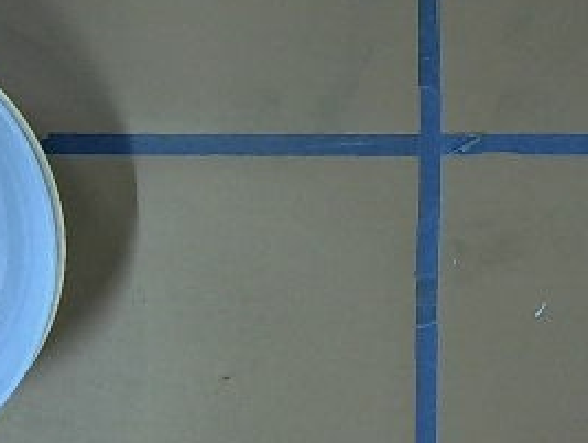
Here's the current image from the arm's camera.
What's the length of the vector from pixel (x=137, y=137) to pixel (x=249, y=214), in centimeters? Roughly is fine.
6 centimetres.
What's the length of the vector from pixel (x=512, y=329) to pixel (x=322, y=391), in centimeters? Roughly is fine.
9 centimetres.
What's the length of the vector from pixel (x=269, y=258) to pixel (x=172, y=168), in centimeters? Roughly is fine.
6 centimetres.
How far is pixel (x=322, y=391) from me, looking through this camera, in centimeters? Roughly is fine.
48 centimetres.
From this vantage point, how far off is pixel (x=512, y=329), in centimeters? Roughly is fine.
47 centimetres.
Along the viewing direction, how far away is pixel (x=137, y=137), in centimeters? Roughly is fine.
47 centimetres.
How far does pixel (x=331, y=364) lie from the point of view of this shot, in centimeters? Roughly is fine.
48 centimetres.
